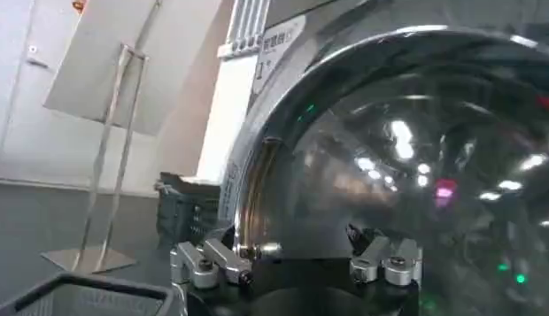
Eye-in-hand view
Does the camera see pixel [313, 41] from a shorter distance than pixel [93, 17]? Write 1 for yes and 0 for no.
1

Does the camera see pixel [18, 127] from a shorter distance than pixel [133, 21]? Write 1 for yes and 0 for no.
0

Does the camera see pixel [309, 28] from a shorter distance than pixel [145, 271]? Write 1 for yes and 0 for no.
1

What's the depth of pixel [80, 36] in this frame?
117.2 cm.

